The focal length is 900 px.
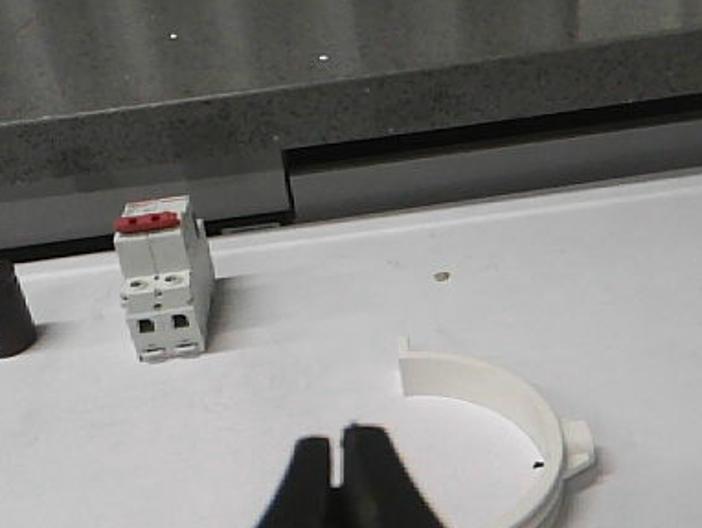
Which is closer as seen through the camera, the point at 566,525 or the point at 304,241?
the point at 566,525

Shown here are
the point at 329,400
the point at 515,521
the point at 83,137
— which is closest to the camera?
the point at 515,521

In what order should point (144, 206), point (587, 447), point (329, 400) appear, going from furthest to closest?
point (144, 206)
point (329, 400)
point (587, 447)

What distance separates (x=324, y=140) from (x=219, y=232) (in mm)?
102

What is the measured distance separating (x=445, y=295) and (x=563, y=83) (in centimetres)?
15.5

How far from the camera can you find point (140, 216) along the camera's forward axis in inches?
18.22

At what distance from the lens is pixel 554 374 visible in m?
0.43

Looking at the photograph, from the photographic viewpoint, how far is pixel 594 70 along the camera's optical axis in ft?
1.79

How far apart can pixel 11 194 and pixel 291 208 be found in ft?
0.58

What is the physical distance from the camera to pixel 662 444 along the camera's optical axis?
37.8 centimetres

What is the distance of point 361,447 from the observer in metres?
0.11

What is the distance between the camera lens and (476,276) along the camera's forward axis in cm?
51.1

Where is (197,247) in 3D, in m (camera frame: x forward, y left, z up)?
(0.489, 0.083, 0.009)

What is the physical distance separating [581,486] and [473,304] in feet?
0.47

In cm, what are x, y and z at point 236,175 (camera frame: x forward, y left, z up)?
(58.5, 7.5, 5.7)

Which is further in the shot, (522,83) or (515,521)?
(522,83)

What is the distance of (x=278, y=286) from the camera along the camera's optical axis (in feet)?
1.73

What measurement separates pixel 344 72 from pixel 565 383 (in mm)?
239

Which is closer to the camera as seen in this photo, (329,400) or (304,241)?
(329,400)

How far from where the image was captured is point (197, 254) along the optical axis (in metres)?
0.49

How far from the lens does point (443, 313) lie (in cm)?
48.2

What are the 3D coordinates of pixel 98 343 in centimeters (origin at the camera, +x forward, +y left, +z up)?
(49.9, 14.0, -4.4)

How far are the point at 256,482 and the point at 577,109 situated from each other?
12.35 inches
